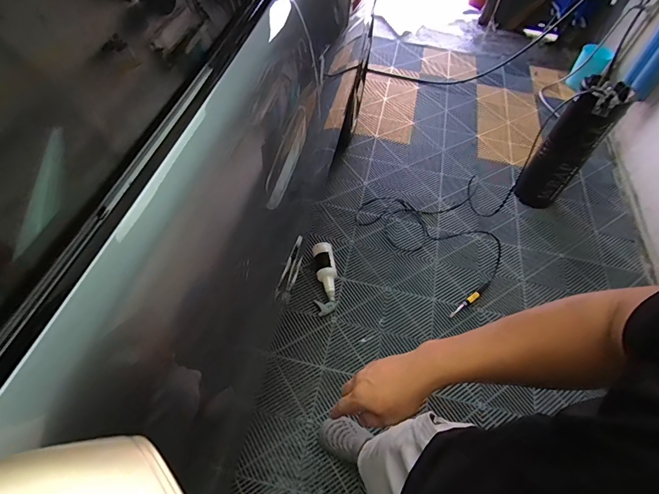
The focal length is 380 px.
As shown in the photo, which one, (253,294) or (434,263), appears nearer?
(253,294)

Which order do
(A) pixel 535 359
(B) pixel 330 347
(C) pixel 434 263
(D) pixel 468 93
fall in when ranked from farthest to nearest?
(D) pixel 468 93, (C) pixel 434 263, (B) pixel 330 347, (A) pixel 535 359

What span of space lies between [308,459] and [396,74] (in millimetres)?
2228

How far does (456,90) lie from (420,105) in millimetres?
284

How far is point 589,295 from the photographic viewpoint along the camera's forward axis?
0.383 metres

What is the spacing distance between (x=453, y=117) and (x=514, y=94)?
49.1 centimetres

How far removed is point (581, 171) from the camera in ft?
6.226

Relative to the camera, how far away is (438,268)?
1591 mm

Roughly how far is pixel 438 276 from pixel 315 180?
674 millimetres

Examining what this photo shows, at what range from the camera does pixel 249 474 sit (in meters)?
1.132

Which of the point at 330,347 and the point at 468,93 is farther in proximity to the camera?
the point at 468,93

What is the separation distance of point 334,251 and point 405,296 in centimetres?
34.3

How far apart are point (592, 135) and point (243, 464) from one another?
1.721m

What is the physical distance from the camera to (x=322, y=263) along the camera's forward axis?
1542mm

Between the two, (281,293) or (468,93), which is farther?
(468,93)

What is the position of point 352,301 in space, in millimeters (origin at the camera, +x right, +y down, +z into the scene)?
(93, 217, 1506)

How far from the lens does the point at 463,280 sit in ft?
5.136

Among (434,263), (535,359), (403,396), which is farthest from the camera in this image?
(434,263)

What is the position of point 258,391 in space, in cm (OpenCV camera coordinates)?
(-23.7, 48.4, 126.4)

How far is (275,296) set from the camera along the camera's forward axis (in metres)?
1.454

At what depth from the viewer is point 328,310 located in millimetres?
1462

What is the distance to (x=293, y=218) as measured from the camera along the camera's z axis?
1.585 metres

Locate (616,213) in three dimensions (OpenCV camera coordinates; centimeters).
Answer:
(137.4, -15.9, 180.9)
